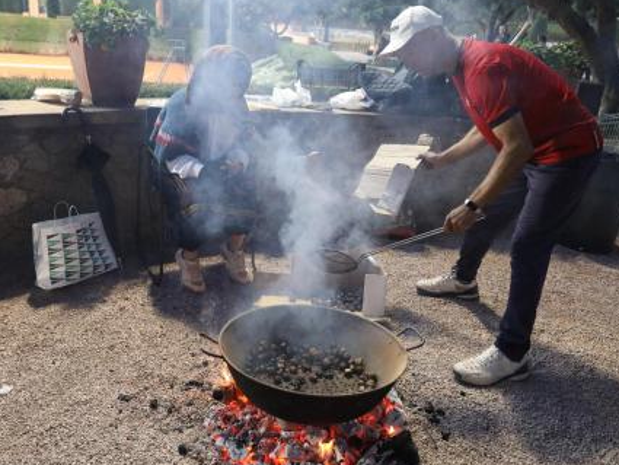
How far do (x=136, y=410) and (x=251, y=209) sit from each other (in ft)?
5.82

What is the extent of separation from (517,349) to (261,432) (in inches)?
62.4

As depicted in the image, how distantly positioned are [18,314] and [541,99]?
3348 millimetres

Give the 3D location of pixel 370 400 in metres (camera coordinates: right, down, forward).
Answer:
(0.25, 0.68, 2.28)

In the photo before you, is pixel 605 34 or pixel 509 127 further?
pixel 605 34

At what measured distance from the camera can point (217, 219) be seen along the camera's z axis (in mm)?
3980

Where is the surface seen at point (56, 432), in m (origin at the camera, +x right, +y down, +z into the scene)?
(-1.19, 0.93, 2.57)

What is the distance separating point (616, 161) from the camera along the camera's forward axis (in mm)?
5311

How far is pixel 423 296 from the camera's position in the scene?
14.2ft

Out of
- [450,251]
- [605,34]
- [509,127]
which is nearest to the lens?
[509,127]

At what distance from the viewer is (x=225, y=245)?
14.4 feet

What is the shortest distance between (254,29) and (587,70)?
8930mm

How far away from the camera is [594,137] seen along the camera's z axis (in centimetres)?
295

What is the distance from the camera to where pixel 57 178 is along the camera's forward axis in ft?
13.7

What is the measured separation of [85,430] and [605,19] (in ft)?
41.8

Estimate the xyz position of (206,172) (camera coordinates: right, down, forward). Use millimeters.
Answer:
(-729, -421, 3875)

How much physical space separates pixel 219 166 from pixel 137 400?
5.69 feet

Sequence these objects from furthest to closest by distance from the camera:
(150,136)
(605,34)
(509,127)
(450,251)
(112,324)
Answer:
1. (605,34)
2. (450,251)
3. (150,136)
4. (112,324)
5. (509,127)

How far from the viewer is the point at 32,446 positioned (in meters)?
2.47

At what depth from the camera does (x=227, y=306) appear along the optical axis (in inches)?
154

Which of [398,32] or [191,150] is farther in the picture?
[191,150]

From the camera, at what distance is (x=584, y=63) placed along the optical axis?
1301cm

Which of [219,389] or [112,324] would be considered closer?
[219,389]
